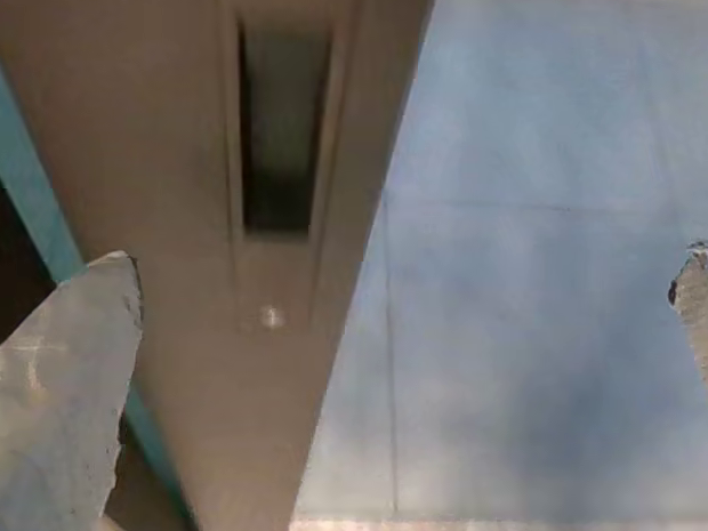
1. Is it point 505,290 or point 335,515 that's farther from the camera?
I think point 505,290.
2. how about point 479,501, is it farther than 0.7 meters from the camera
Yes
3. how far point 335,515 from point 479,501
Looks like 0.24 meters.
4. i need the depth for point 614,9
Depth: 1.72 meters.
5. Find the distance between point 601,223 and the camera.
About 1.47 meters.
